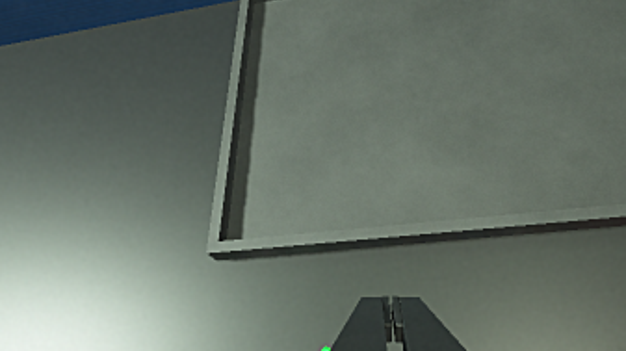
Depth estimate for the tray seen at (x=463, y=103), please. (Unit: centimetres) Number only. 29.0
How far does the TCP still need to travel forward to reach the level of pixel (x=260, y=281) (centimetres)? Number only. 9.5
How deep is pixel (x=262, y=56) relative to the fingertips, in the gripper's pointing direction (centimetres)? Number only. 19.8
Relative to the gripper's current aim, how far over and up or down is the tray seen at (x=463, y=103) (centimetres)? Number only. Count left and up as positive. [-5.0, +5.5]
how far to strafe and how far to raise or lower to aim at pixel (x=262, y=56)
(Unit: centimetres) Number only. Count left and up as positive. [+7.8, +8.2]
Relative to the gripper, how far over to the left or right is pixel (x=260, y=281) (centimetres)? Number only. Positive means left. +6.3
